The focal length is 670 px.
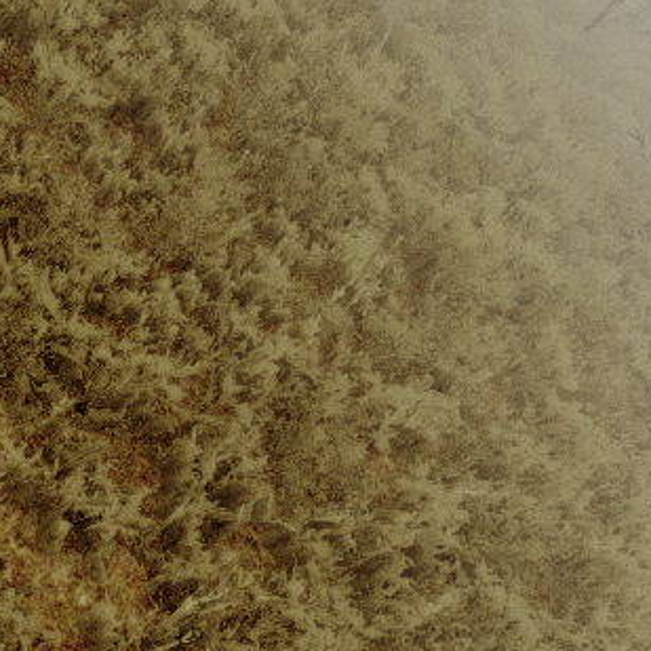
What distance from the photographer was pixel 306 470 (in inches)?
159

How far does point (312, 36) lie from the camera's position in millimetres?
6657

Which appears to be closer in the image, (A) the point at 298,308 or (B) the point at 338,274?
(A) the point at 298,308

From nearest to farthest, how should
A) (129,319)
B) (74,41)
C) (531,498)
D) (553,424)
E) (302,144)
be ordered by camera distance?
(129,319) → (74,41) → (531,498) → (302,144) → (553,424)

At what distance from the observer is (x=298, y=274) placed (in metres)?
5.19

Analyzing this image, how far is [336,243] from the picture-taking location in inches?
207

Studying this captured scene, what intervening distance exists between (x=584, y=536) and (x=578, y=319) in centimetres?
262

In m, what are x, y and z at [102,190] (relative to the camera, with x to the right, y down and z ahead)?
(-1.41, -0.85, 4.03)

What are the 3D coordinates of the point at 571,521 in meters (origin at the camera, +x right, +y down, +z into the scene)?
(1.69, 1.33, 5.69)

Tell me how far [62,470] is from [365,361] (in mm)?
2339

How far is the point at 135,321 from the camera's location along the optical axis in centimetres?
389

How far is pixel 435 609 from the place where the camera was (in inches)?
162

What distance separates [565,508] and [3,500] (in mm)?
4247

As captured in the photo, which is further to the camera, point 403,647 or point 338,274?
point 338,274

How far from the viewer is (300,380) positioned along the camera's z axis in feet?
14.8

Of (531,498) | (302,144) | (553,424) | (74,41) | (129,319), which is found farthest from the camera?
(553,424)

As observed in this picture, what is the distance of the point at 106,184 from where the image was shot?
3990 mm

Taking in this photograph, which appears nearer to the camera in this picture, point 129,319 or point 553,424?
point 129,319

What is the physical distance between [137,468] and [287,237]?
1963 mm

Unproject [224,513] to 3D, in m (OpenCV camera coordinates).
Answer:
(-0.52, 0.89, 3.51)

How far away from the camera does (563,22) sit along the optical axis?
13997 millimetres

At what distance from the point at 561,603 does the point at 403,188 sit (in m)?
3.36

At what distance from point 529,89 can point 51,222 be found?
9538 millimetres
